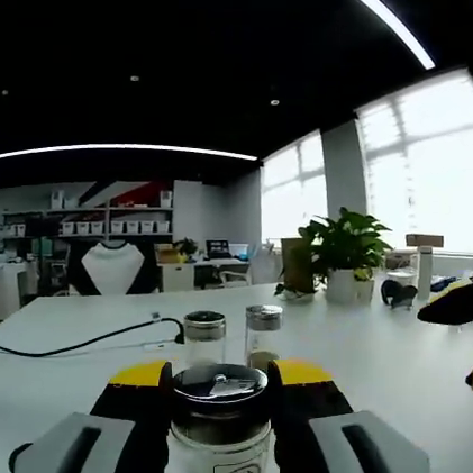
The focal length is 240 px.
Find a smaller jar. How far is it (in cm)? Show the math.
Location: (206, 327)
Endpoints: (185, 338), (225, 338)
Size in pixels = 225 − 185 = 40 px
True size ≈ 4.9 cm
Depth = focal length × true size / size in pixels = 240 × 4.9 / 40 = 29.4 cm
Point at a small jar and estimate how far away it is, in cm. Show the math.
Location: (263, 317)
Endpoints: (246, 338), (278, 339)
Size in pixels = √((278 − 246)² + (339 − 338)²) = 32 px
True size ≈ 4.4 cm
Depth = focal length × true size / size in pixels = 240 × 4.4 / 32 = 33.0 cm
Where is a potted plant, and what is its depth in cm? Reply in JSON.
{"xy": [347, 248], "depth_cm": 77.8}
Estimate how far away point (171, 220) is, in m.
5.058
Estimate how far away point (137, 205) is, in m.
4.870
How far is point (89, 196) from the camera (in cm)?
460.3
